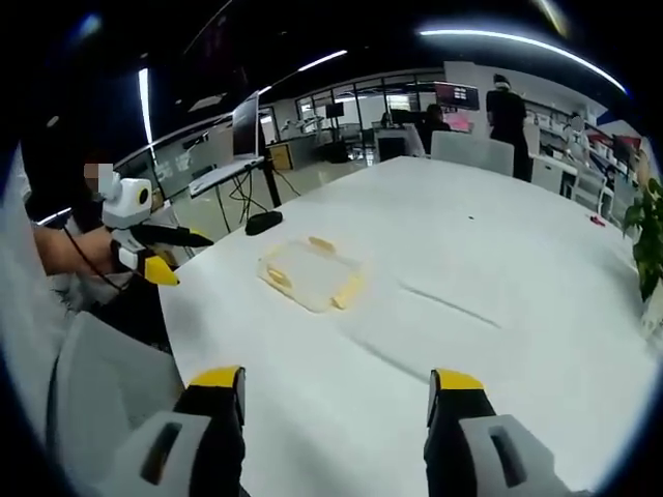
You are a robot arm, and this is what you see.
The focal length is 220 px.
viewer distance to point (455, 182)	24 inches
point (296, 391) depth (from camera)	8 inches
distance camera to point (494, 237)	14 inches
